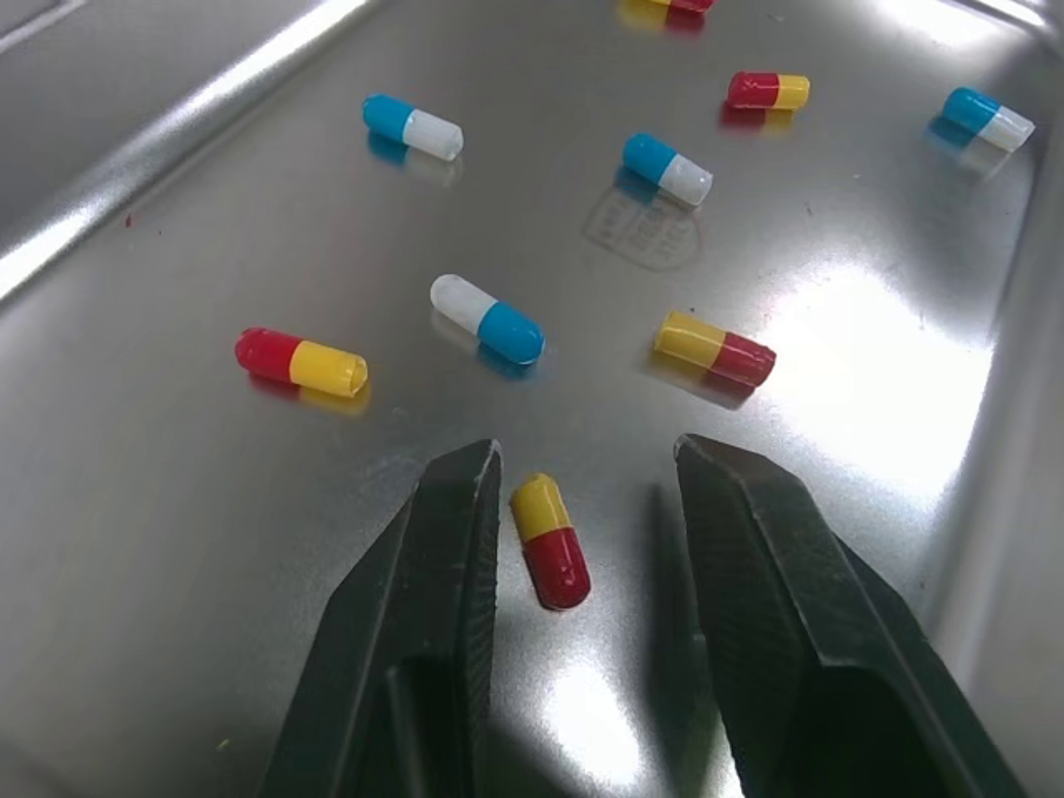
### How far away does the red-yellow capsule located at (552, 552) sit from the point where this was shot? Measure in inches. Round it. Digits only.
4

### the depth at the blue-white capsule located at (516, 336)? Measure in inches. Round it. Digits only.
4

